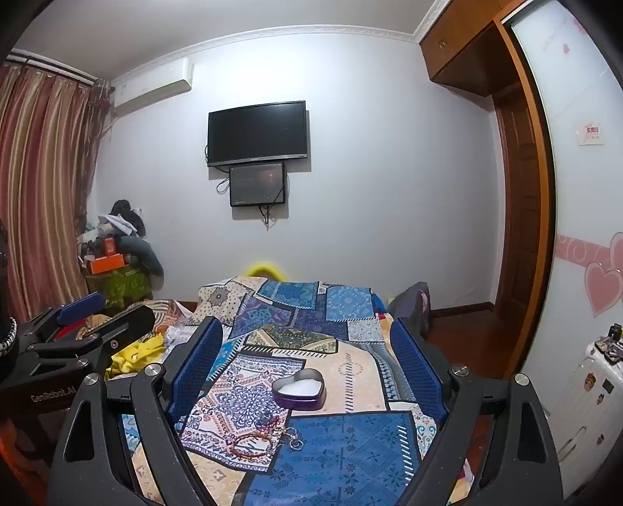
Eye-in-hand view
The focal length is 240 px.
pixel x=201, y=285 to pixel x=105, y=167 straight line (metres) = 1.58
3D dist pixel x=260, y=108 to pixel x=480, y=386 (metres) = 1.84
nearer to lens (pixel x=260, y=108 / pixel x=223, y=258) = pixel x=260, y=108
